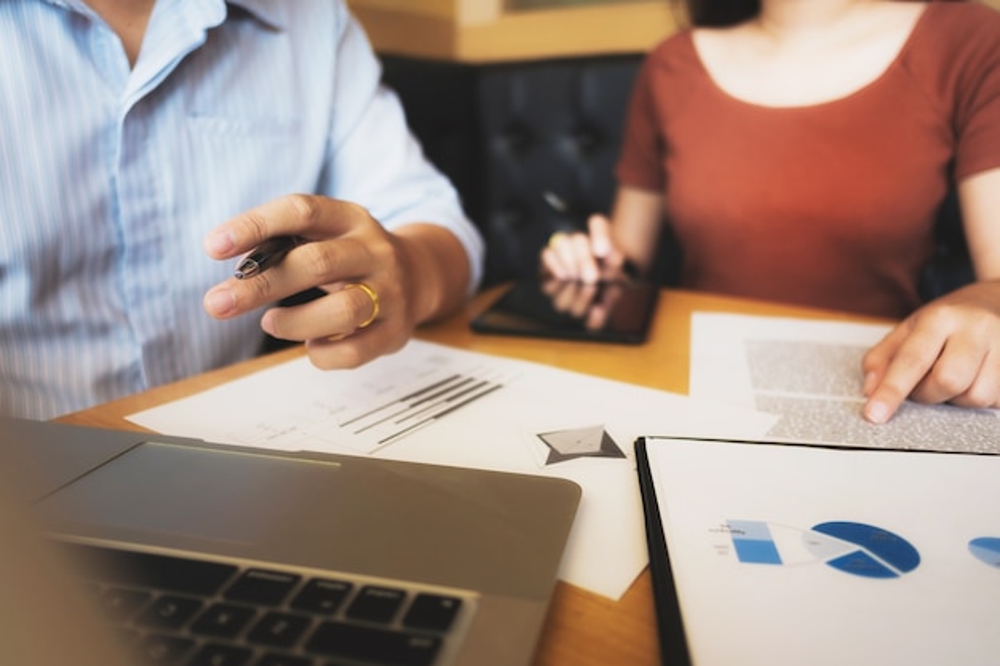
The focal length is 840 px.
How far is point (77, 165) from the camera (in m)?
0.545
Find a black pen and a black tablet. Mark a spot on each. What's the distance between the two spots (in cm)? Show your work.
Black pen: pixel (265, 256), depth ~ 40.5 cm
Black tablet: pixel (572, 310), depth ~ 63.9 cm
Difference across the image ~ 17.0 cm
Depth difference = 63.9 - 40.5 = 23.4 cm
Total distance = sqrt(difference across the image**2 + depth difference**2) = sqrt(17.0**2 + 23.4**2) = 28.9 cm
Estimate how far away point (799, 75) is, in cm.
85.5
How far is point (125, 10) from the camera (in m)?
0.579
